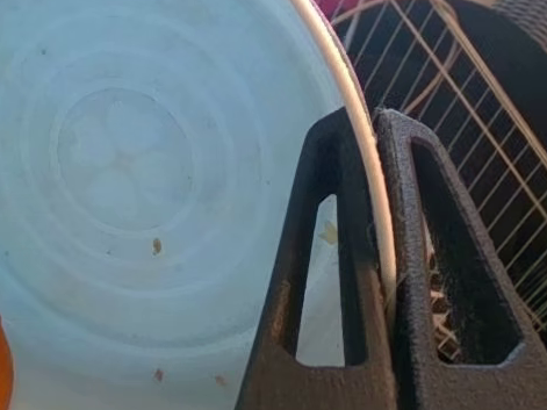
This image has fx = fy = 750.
Tell me the distance between the spot at (242, 137) and the spot at (156, 336). I need it in cm. Reply in plain English. -> roughly 5.0 centimeters
Which is farther from the spot the photo was taken from, the spot at (475, 128) or the spot at (208, 280)? Reply in plain English. -> My answer is the spot at (475, 128).
Let me know whether the spot at (495, 128) is farther from the camera than 210 centimeters. -> no
